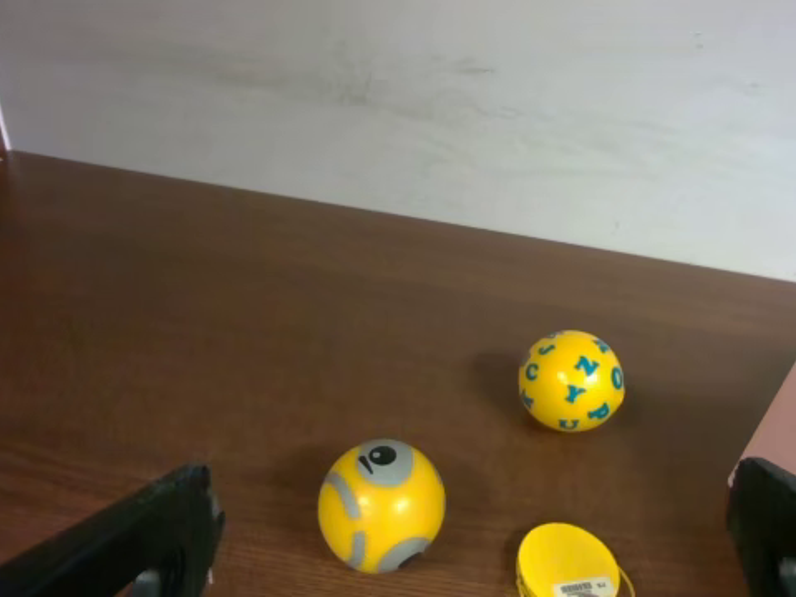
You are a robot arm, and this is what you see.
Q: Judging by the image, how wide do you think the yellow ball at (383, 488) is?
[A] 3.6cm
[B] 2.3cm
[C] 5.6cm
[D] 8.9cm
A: C
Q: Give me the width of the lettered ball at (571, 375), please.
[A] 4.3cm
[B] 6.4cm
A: B
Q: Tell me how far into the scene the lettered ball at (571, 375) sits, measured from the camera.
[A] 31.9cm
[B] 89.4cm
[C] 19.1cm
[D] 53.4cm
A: A
